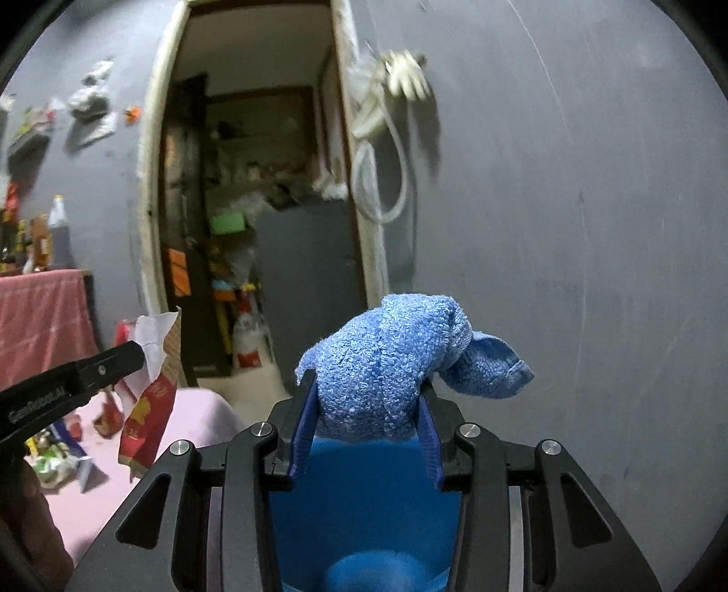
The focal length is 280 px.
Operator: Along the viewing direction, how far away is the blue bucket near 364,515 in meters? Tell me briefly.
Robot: 0.354 m from the camera.
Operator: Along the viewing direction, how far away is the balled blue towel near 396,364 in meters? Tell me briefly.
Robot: 0.105 m from the camera.
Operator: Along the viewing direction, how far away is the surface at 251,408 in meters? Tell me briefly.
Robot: 1.188 m from the camera.
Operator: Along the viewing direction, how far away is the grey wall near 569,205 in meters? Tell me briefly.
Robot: 0.336 m from the camera.
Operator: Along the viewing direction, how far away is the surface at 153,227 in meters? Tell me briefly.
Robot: 0.669 m from the camera.
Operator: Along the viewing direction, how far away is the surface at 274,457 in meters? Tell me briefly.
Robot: 0.069 m from the camera.
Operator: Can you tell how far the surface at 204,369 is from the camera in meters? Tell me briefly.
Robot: About 1.496 m from the camera.
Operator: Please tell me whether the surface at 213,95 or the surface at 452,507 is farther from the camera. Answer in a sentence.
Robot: My answer is the surface at 213,95.
